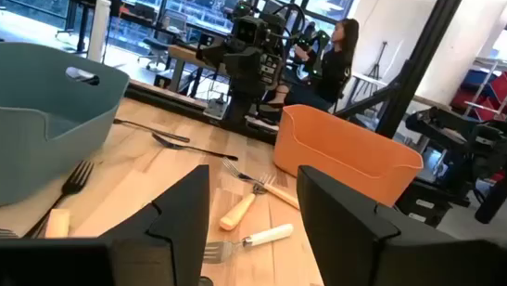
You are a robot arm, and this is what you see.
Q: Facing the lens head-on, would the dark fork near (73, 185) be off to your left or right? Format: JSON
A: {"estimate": "right"}
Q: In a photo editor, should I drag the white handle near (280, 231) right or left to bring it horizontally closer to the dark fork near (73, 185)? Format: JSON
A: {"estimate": "left"}
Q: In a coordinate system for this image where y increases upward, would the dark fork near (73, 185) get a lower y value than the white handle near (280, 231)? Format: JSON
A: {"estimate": "no"}
